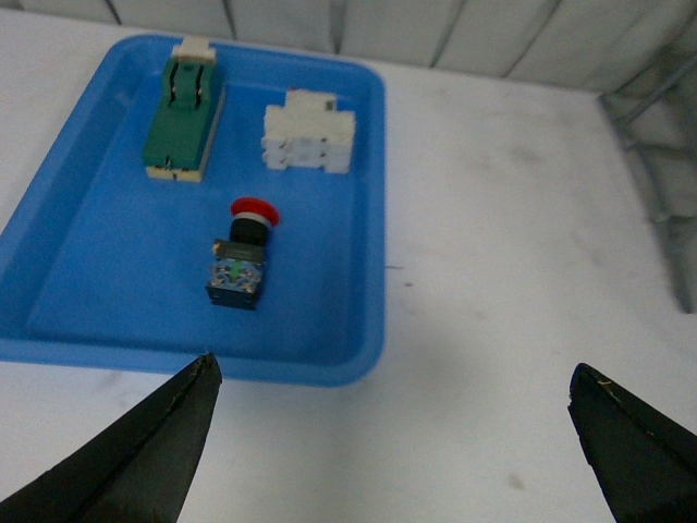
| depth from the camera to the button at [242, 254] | 11.8 in |
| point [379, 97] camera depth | 16.2 in |
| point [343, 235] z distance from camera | 14.1 in |
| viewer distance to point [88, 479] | 2.5 in |
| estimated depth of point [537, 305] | 13.8 in |
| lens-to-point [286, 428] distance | 10.9 in |
